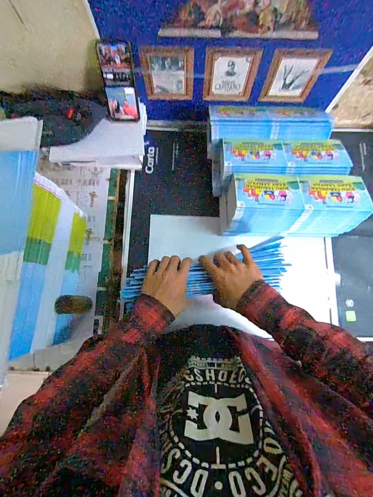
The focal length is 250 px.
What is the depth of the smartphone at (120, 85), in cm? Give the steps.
Edges: (112, 41), (124, 121)
True span parallel to the image plane ≈ 19.2 cm
Apparent span = √((124 - 112)² + (121 - 41)²) = 81 px
Distance from the camera = focal length · true span / apparent span = 250 · 19.2 / 81 = 59.3 cm
